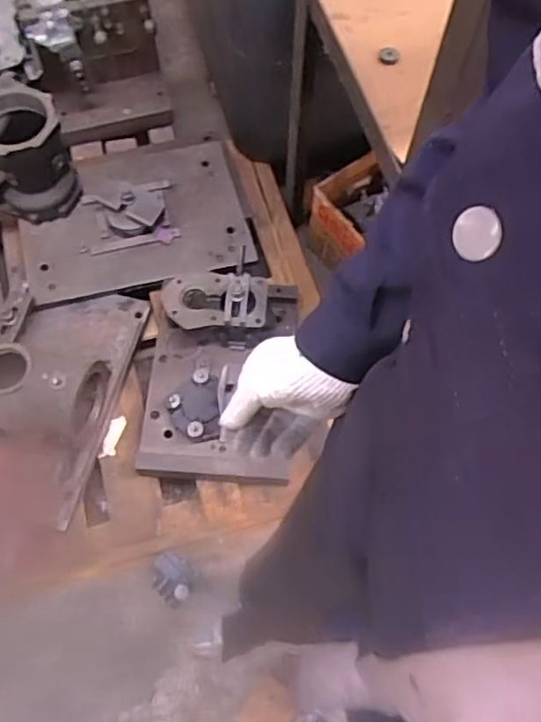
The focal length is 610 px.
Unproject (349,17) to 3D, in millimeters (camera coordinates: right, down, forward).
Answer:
(132, -576, 1018)

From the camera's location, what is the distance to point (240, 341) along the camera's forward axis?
127.8 cm

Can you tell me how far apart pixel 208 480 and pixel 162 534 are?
5.18 inches

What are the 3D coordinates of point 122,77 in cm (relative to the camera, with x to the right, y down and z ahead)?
(-42.7, -81.8, 173.1)

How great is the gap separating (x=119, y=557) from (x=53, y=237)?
2.370 feet

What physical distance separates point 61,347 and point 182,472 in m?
0.382

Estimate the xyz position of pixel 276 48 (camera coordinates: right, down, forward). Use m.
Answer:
(0.012, -0.666, 1.291)

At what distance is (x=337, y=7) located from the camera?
1.024 m

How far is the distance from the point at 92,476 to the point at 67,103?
105.1 cm

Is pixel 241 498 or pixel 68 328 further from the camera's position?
pixel 68 328

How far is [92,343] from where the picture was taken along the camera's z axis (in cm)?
129.2

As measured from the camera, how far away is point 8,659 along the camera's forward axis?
1114 mm

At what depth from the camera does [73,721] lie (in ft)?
3.575

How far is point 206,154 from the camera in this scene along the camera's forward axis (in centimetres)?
151.6

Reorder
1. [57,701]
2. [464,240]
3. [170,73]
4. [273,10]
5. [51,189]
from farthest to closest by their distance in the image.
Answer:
[170,73] > [51,189] > [273,10] > [57,701] > [464,240]

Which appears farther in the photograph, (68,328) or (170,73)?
(170,73)

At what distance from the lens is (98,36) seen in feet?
5.164

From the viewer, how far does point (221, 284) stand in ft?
4.077

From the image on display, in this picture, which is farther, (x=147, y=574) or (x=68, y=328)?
(x=68, y=328)

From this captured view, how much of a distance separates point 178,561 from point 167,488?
0.466 feet

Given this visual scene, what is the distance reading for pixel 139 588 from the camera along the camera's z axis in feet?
3.860

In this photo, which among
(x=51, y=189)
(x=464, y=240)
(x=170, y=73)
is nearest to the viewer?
(x=464, y=240)

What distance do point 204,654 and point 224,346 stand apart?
0.595 metres
